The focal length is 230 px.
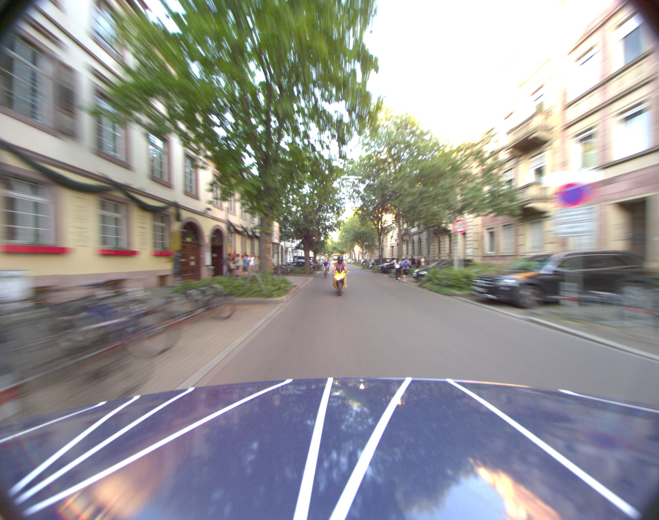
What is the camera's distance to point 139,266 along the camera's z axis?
397 inches

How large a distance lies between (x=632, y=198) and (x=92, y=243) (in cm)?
1984

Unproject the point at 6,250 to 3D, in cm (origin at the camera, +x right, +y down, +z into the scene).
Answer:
(-856, -31, 611)

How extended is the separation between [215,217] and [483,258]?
20090 mm

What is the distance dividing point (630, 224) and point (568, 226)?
786cm

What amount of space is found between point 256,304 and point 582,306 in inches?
417

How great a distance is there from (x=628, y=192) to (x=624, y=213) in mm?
1032

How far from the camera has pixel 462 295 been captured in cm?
910

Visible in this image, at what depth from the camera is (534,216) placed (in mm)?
12914

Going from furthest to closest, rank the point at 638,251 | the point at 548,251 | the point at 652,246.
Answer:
the point at 548,251 > the point at 638,251 > the point at 652,246

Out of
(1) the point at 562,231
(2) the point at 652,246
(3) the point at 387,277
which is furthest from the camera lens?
(3) the point at 387,277

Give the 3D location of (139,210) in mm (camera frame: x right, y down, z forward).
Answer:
(-8171, -2239, 9894)

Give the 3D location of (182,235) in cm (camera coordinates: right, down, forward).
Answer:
(-969, -178, 1514)

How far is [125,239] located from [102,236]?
747 millimetres

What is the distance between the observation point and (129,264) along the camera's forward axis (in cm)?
956

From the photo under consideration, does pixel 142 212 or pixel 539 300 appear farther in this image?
pixel 142 212

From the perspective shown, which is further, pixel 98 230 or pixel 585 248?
pixel 585 248

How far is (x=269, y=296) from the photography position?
850 cm

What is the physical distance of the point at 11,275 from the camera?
6.10m

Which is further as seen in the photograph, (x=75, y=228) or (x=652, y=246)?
(x=652, y=246)

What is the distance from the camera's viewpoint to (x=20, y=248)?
640 cm

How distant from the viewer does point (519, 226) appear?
46.4ft

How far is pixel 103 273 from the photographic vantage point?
848cm
